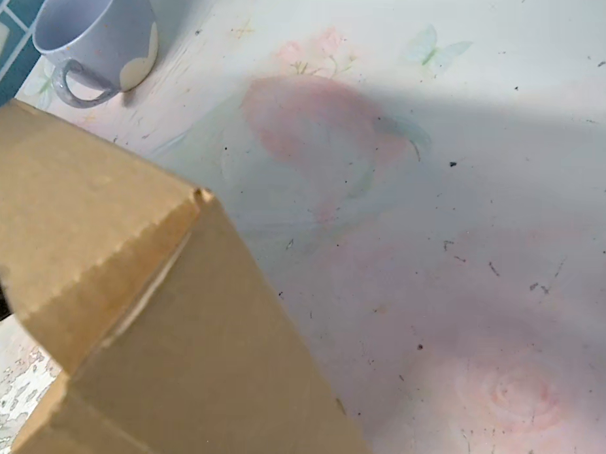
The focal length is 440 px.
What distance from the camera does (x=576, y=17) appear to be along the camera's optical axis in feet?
1.078

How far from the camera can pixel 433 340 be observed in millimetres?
259

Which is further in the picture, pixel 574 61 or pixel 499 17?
pixel 499 17

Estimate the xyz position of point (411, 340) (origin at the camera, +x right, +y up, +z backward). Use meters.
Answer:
(0.065, -0.065, -0.263)

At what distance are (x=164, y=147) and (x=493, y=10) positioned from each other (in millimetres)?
291

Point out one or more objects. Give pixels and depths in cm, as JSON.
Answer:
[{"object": "lavender mug", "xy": [95, 26], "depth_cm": 42.5}]

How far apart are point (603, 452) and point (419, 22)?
307 millimetres

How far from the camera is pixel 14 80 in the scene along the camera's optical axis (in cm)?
65.9

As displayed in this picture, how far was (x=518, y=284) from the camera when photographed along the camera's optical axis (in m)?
0.258

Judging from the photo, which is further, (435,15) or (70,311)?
(435,15)

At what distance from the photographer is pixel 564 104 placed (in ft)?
0.989

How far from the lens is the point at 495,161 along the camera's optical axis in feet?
0.982

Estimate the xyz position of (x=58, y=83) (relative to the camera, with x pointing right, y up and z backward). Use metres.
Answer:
(-0.229, 0.122, -0.428)

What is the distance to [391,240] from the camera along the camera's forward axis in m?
0.299

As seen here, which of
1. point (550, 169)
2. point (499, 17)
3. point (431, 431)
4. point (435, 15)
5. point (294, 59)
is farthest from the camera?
point (294, 59)

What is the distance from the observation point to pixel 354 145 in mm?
349

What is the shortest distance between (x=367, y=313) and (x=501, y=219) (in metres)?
0.096

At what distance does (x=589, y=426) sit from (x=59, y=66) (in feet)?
1.605
